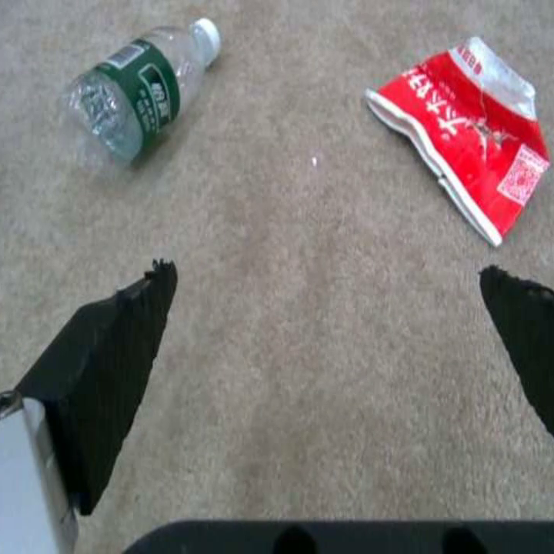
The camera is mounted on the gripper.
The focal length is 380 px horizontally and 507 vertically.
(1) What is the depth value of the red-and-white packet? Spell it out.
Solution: Thirty-five centimetres
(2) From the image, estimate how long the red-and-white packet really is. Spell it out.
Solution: Fifteen centimetres
